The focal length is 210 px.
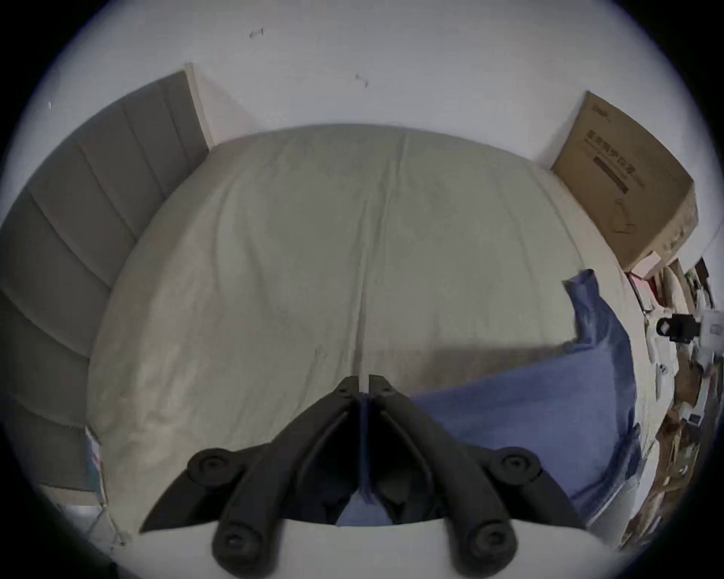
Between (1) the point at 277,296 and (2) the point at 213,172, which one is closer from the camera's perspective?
(1) the point at 277,296

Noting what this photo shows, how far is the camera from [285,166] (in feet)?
1.386

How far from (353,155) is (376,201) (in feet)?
0.628

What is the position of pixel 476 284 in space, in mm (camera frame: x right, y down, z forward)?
(166, -10, 284)

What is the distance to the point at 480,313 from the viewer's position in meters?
0.262

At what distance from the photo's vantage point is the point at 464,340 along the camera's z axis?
0.244m

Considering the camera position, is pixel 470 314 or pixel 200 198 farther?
pixel 200 198

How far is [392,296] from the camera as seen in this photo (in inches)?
10.59

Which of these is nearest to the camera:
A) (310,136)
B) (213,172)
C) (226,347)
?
(226,347)

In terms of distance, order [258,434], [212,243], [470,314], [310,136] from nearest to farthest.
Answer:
[258,434], [470,314], [212,243], [310,136]

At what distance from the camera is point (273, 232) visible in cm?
31.5

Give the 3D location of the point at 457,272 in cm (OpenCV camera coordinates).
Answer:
(13.8, -2.7, 29.3)

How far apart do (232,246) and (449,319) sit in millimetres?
339

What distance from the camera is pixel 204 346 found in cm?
22.2

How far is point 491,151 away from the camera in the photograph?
1.890ft

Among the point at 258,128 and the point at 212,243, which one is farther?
the point at 258,128

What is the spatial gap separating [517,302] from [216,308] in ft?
1.433

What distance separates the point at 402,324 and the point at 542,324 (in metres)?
0.233

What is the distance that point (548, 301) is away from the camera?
27.6 centimetres

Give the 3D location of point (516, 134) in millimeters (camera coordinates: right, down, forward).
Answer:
(628, -635, 566)

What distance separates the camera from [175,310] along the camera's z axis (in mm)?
241

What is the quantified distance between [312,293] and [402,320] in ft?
0.380

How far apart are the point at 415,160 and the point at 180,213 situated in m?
0.569
